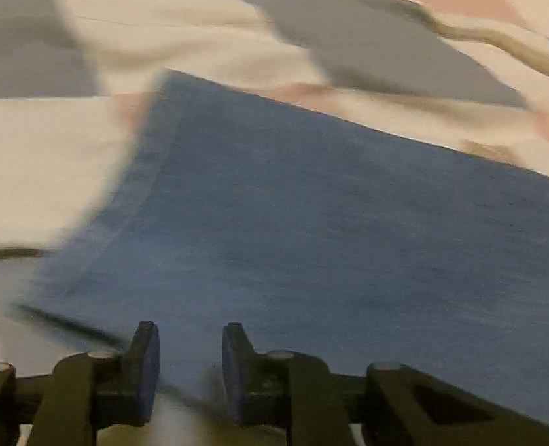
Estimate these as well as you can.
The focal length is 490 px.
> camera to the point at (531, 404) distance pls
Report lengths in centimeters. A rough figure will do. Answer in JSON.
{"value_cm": 19}
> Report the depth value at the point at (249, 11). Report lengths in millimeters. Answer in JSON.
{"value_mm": 302}
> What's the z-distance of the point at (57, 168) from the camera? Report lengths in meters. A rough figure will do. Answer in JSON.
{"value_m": 0.26}
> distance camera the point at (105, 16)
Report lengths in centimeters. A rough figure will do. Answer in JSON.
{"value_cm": 29}
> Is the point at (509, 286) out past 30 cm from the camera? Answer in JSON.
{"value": false}
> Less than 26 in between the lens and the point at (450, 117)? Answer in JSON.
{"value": true}
